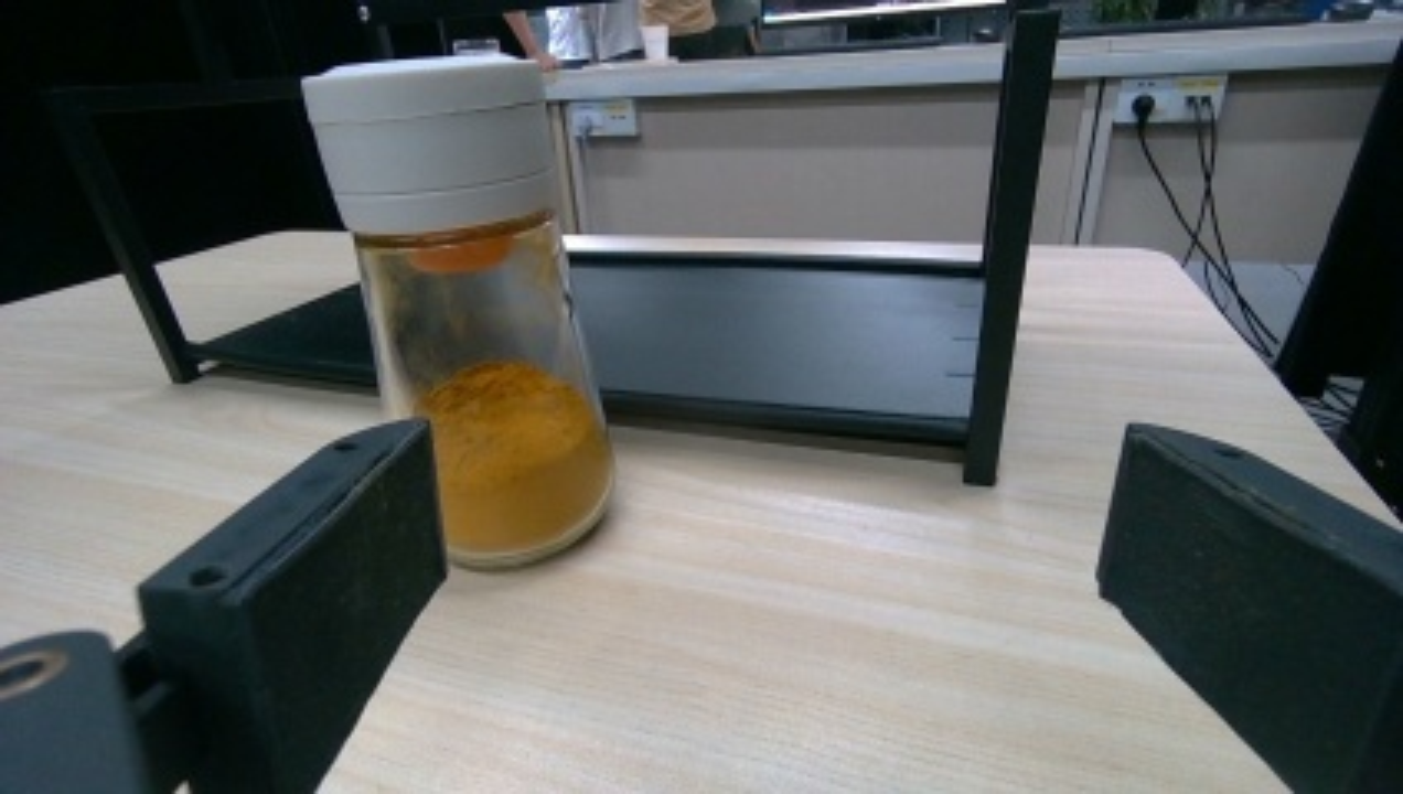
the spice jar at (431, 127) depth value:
0.200 m
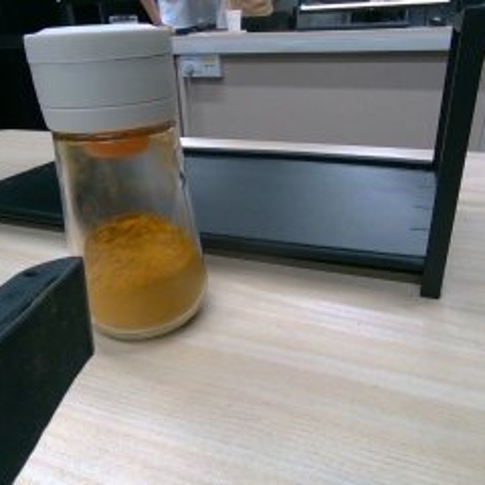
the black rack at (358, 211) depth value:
0.414 m
